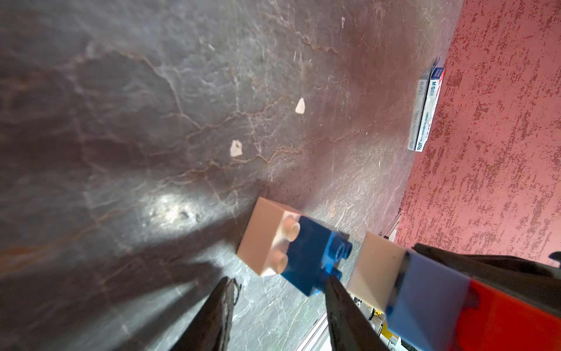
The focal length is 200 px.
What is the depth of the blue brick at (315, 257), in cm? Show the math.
Actual span ≈ 3.3 cm
Edges: (303, 292), (327, 228)
Span in pixels = √((327 − 303)² + (292 − 228)²) = 68 px
Distance = focal length × actual span / span in pixels = 200 × 3.3 / 68 = 9.7 cm
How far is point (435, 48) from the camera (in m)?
0.377
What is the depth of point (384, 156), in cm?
29.7
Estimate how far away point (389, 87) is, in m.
0.227
